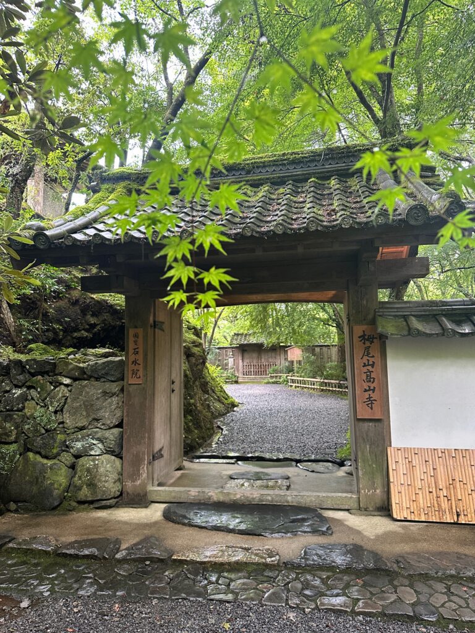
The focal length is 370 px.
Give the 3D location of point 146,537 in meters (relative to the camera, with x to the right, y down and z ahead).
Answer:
(-0.93, 2.26, 3.75)

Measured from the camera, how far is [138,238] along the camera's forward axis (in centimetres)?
368

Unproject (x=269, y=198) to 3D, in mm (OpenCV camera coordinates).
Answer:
(405, -1498, 4660)

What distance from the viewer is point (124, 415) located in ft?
15.5

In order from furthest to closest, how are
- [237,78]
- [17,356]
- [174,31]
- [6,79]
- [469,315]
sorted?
[237,78] → [17,356] → [469,315] → [6,79] → [174,31]

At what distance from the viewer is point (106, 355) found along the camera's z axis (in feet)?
17.1

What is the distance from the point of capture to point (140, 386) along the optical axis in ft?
15.5

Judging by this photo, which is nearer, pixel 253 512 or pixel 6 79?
pixel 6 79

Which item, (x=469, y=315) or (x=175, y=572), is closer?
(x=175, y=572)

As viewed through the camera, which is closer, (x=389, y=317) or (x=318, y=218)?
(x=318, y=218)

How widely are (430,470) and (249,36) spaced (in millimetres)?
7689

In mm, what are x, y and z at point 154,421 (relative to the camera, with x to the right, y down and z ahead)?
(-1110, 1399, 4891)

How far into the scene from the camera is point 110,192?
18.9ft

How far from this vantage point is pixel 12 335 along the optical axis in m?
5.75

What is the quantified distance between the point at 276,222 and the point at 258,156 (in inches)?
103

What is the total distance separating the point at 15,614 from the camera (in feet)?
8.88

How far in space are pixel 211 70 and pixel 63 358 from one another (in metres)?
9.51

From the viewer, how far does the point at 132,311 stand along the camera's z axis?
4906 millimetres

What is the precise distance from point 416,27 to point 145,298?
21.7 feet

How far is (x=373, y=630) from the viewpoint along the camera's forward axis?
2480 millimetres

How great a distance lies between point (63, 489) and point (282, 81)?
492cm

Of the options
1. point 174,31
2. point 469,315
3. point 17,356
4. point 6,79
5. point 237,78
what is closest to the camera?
point 174,31

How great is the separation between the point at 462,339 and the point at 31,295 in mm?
6832
